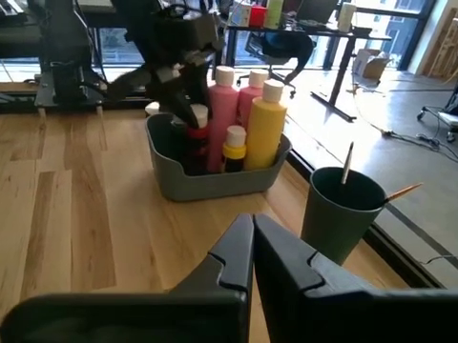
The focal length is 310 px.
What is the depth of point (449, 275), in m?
1.489
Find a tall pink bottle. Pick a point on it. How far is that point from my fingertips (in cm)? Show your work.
Where the fingertips would meet: pixel (257, 223), depth ≈ 10.9 cm
Tall pink bottle: pixel (222, 90), depth ≈ 43.4 cm
Forward = object depth - fingertip depth = 43.4 - 10.9 = 32.5 cm
Right of the fingertips ≈ -1.7 cm
Down from the fingertips ≈ -13.2 cm
Straight-line distance = √(forward² + right² + down²) = √(32.5² + (-1.7)² + (-13.2)²) = 35.1 cm
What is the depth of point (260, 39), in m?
2.699
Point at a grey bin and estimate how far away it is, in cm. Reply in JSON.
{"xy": [181, 187], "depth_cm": 41.8}
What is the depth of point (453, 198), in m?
2.081
